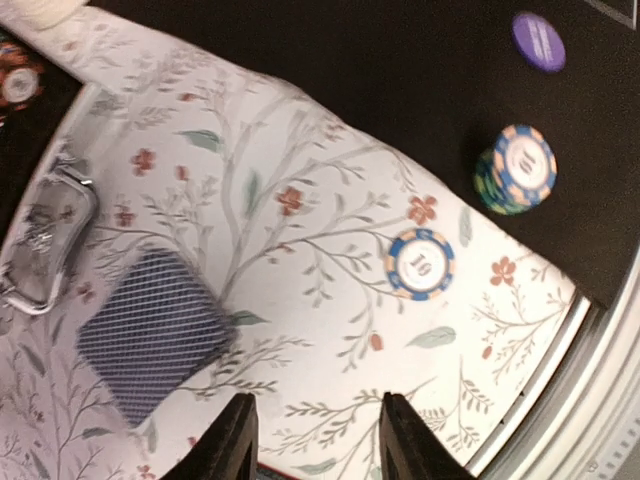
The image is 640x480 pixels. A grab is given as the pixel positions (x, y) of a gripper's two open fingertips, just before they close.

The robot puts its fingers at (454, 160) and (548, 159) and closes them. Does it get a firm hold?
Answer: Yes

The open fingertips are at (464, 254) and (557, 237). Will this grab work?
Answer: No

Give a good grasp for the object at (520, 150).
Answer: [[484, 123], [525, 228]]

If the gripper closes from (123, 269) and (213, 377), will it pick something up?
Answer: Yes

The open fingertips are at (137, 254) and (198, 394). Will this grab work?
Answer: Yes

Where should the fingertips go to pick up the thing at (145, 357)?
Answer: [[113, 275], [205, 389]]

